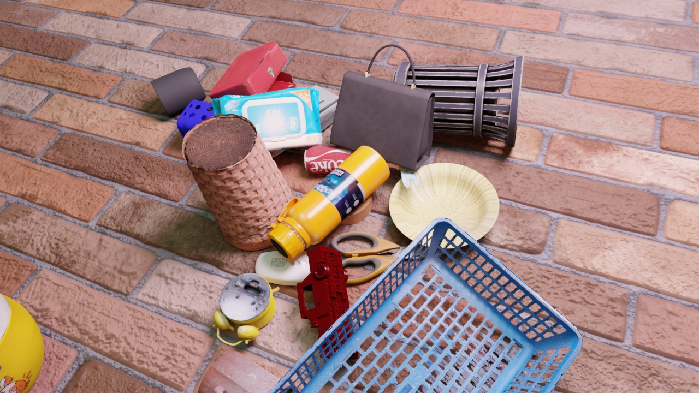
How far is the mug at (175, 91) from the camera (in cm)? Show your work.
Opposite edges: (159, 100), (199, 80)
Real size parallel to the image plane ≈ 10.0 cm
Apparent size = √((199 − 159)² + (100 − 80)²) = 45 px
Focal length ≈ 500 px
Distance = focal length × real size / apparent size = 500 × 10.0 / 45 = 111.1 cm
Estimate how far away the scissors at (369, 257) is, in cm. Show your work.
Opposite edges: (331, 246), (399, 246)
Real size parallel to the image plane ≈ 11.4 cm
Apparent size = 399 − 331 = 68 px
Distance = focal length × real size / apparent size = 500 × 11.4 / 68 = 83.8 cm
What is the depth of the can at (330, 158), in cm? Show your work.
Opposite edges: (304, 153), (351, 153)
Real size parallel to the image plane ≈ 9.1 cm
Apparent size = 351 − 304 = 47 px
Distance = focal length × real size / apparent size = 500 × 9.1 / 47 = 96.8 cm
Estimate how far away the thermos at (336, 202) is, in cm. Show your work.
Opposite edges: (275, 248), (379, 154)
Real size parallel to the image plane ≈ 24.2 cm
Apparent size = √((379 − 275)² + (248 − 154)²) = 140 px
Distance = focal length × real size / apparent size = 500 × 24.2 / 140 = 86.4 cm
